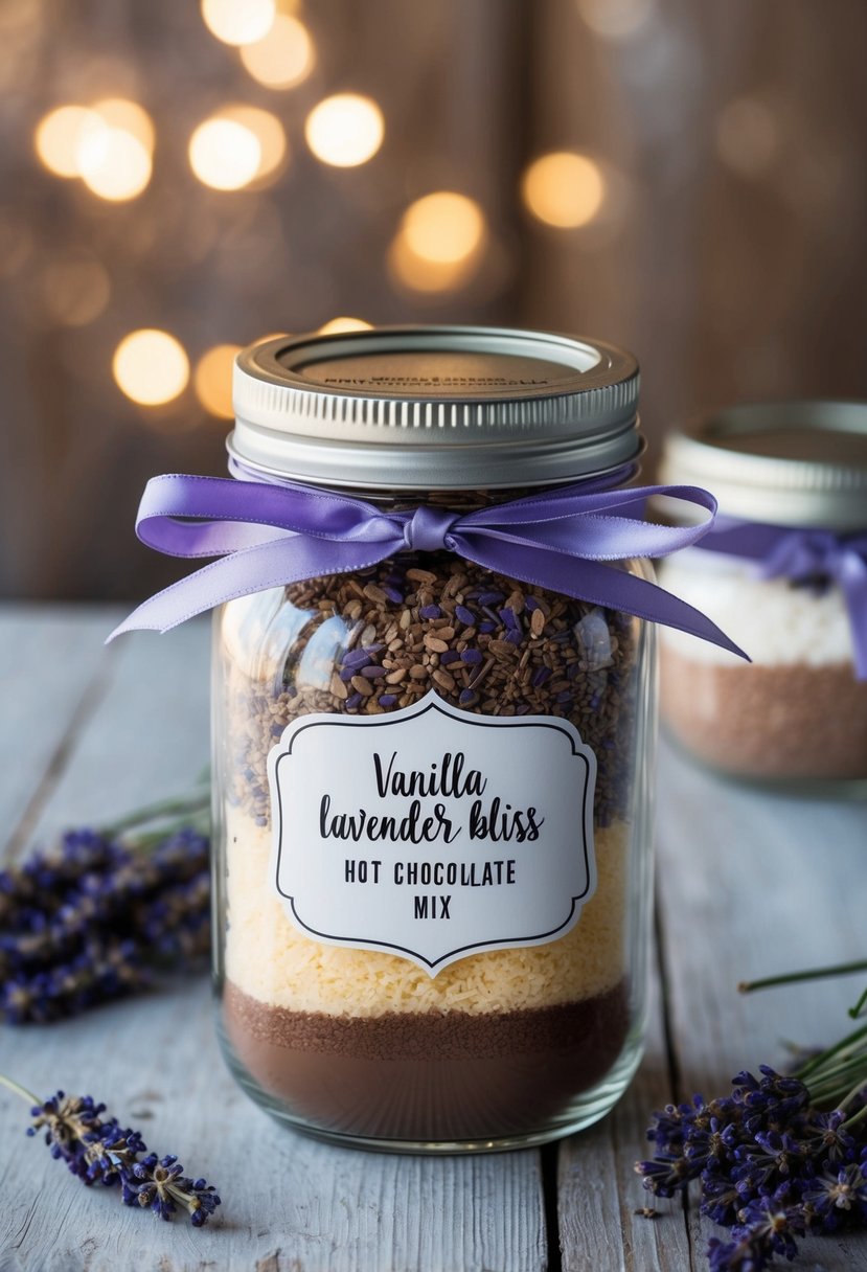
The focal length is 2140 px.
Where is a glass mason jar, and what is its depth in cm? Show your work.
Position in the image: (430, 761)
Edge pixels: (430, 328), (436, 1149)
Apparent size = √((436 − 430)² + (1149 − 328)²) = 821 px
True size ≈ 17.3 cm
Depth = focal length × true size / apparent size = 2140 × 17.3 / 821 = 45.1 cm
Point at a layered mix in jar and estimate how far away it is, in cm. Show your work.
Position in the image: (389, 1001)
Edge pixels: (419, 559), (435, 1138)
Apparent size = √((435 − 419)² + (1138 − 559)²) = 579 px
True size ≈ 12.4 cm
Depth = focal length × true size / apparent size = 2140 × 12.4 / 579 = 45.8 cm
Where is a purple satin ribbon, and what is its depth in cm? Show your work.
Position in the image: (372, 537)
Edge pixels: (139, 537), (693, 542)
Apparent size = √((693 − 139)² + (542 − 537)²) = 554 px
True size ≈ 11.6 cm
Depth = focal length × true size / apparent size = 2140 × 11.6 / 554 = 44.8 cm
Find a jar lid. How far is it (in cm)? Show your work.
Position in the image: (435, 407)
Edge pixels: (236, 407), (633, 407)
Apparent size = 633 − 236 = 397 px
True size ≈ 8.2 cm
Depth = focal length × true size / apparent size = 2140 × 8.2 / 397 = 44.2 cm
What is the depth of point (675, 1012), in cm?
54.1
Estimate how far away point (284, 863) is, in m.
0.46
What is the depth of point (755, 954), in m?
0.57
